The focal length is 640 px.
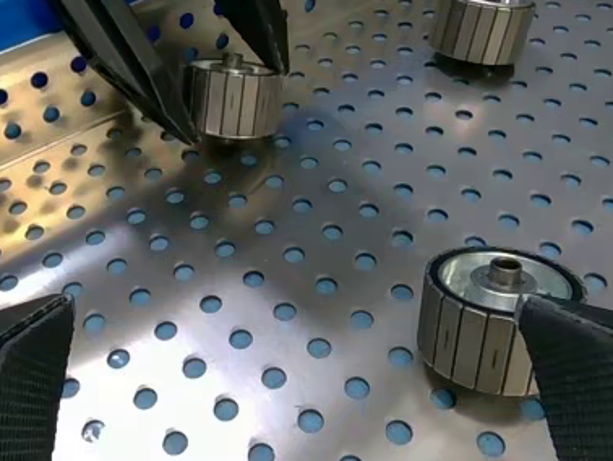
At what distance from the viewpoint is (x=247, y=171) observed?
225 millimetres

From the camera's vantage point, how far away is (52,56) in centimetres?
21.5

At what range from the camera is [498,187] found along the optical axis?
0.723ft

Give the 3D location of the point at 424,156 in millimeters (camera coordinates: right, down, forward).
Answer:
(40, -25, 231)

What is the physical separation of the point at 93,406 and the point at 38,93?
119mm

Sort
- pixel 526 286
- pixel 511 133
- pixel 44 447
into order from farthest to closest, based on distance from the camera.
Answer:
1. pixel 511 133
2. pixel 526 286
3. pixel 44 447

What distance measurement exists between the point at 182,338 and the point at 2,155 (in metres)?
0.107

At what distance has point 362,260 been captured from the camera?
0.653 feet

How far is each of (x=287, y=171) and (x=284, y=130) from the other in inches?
0.90

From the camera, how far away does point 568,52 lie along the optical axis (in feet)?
0.916

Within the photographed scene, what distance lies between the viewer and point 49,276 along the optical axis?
0.623ft

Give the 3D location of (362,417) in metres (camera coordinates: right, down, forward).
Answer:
(0.013, 0.047, 0.161)

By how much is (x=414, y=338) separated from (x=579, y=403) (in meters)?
0.090

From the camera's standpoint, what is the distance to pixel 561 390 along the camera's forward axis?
0.094m

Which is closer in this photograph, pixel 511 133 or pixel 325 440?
pixel 325 440

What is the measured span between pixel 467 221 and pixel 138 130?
123 mm

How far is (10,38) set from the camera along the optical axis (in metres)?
0.203

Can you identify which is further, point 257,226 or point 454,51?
point 454,51

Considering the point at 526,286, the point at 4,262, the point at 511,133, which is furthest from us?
the point at 511,133

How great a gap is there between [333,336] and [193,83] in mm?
98

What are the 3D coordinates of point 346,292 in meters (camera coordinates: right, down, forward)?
(0.011, 0.018, 0.188)

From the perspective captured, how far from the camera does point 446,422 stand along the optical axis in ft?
0.528
